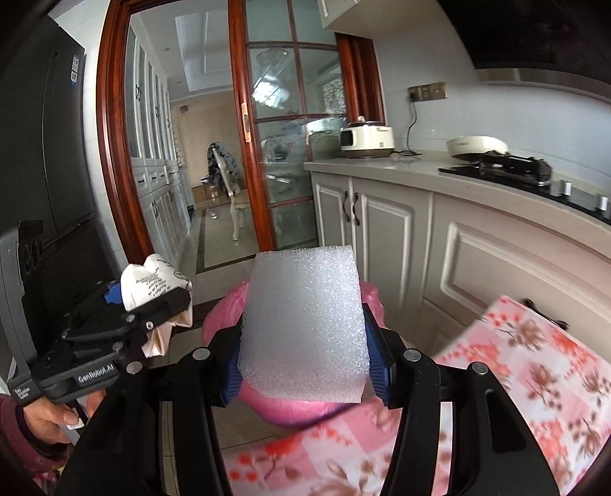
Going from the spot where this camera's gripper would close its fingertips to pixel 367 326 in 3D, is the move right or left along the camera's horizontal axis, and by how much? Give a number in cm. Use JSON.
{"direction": "right", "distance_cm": 2.6}

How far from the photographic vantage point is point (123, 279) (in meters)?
0.148

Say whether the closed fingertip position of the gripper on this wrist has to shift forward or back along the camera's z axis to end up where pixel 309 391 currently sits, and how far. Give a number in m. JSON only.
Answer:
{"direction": "back", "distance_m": 0.039}

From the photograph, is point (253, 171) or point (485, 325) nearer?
point (485, 325)

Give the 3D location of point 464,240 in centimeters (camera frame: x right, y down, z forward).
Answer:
(36.8, -2.7, 46.5)

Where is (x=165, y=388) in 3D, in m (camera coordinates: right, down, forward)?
(-0.050, 0.048, 0.061)

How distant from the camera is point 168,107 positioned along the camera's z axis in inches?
98.84

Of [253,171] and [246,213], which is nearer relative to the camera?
[253,171]

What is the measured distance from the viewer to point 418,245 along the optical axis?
62.0 cm

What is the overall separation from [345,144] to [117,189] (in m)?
1.182

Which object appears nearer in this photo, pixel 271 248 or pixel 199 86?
pixel 271 248

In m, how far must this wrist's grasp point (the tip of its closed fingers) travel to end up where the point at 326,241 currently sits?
1.124

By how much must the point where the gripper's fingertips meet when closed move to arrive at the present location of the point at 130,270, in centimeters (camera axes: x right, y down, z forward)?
(-14.3, -2.2, 2.0)

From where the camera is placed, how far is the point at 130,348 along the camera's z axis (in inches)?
3.83

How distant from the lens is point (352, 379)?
85 millimetres

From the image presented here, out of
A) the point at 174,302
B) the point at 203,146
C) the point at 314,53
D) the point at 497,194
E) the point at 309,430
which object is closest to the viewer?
the point at 174,302

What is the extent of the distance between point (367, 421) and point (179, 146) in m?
5.496

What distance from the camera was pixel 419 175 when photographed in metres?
0.513

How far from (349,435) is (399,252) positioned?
60.1 cm

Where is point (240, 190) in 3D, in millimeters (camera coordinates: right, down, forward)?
(-795, -729, 2641)

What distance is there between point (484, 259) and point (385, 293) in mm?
461

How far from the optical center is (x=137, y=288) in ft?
0.484

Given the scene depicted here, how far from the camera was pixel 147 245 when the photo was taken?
3.573 feet

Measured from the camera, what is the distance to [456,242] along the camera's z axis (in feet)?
1.612

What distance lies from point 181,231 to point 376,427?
2840 millimetres

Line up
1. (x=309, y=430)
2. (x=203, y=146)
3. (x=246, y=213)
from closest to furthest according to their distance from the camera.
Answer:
(x=309, y=430), (x=246, y=213), (x=203, y=146)

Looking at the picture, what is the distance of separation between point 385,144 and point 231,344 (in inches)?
46.93
